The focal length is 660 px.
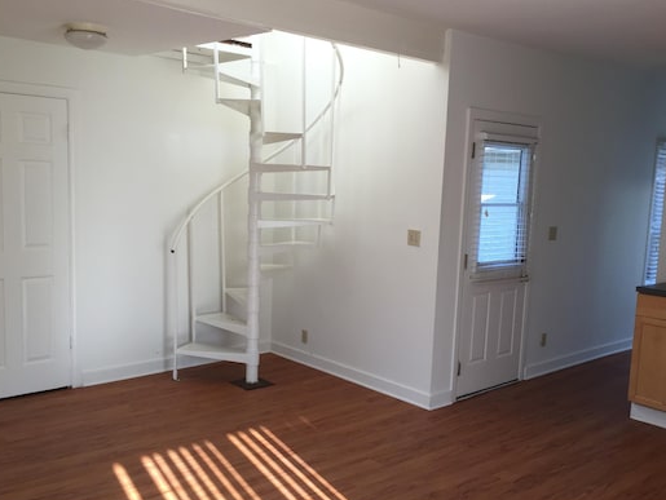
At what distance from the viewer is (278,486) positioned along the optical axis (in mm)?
3379

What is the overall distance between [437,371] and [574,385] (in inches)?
54.7

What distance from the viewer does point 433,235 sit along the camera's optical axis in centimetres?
444

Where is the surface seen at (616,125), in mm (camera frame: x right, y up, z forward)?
(2466, 1081, 5649)

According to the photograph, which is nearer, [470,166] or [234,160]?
[470,166]

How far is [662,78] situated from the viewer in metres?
5.97

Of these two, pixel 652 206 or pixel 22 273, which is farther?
pixel 652 206

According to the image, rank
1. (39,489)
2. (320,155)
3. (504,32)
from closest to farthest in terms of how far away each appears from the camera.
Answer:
(39,489) → (504,32) → (320,155)

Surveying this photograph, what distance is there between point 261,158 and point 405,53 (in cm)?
158

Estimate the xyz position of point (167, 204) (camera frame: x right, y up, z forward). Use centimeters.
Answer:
(-130, 35, 521)

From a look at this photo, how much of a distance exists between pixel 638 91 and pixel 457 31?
2.38m

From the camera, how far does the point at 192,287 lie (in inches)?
213

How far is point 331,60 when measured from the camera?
5.03 m

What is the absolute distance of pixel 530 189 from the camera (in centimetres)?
501

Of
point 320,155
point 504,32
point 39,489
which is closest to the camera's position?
point 39,489

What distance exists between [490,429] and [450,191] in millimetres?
1604

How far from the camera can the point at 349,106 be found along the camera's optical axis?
499 cm

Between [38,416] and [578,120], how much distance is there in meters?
4.56

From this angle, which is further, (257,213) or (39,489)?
(257,213)

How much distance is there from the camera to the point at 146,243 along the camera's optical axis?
5.13 meters

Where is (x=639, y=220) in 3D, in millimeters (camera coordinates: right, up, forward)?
(2869, 279, 6046)

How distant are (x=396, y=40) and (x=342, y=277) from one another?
1.89 metres

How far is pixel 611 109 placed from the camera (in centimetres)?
557
